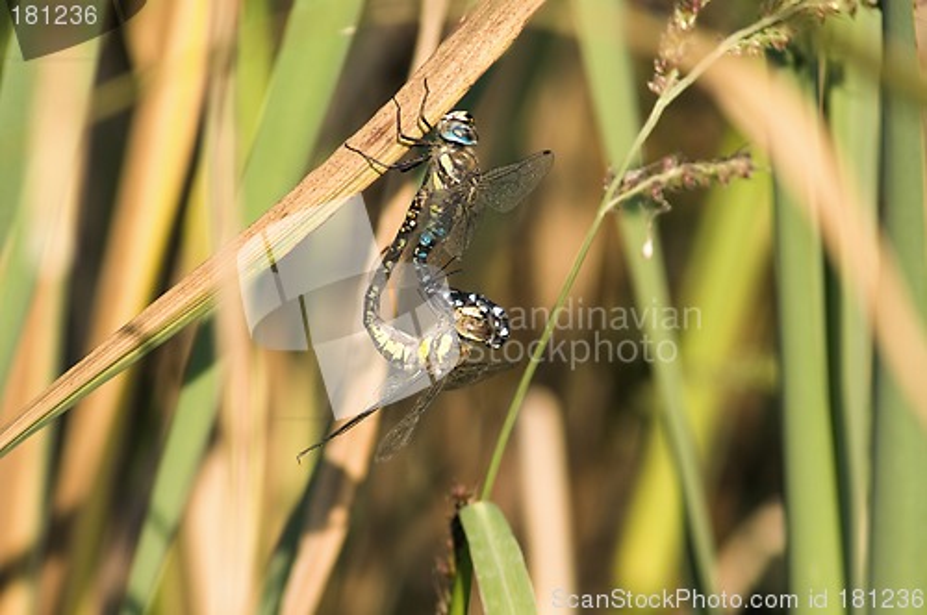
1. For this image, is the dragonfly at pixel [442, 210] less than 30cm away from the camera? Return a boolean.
False
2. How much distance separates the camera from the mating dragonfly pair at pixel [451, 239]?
Looks like 40.9cm.
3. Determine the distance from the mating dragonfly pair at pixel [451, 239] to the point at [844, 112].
9.8cm or so.
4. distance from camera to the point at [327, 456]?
Roughly 43.8cm from the viewpoint.
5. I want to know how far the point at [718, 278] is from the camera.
Roughly 51.2cm from the viewpoint.
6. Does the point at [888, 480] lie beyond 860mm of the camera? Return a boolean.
False
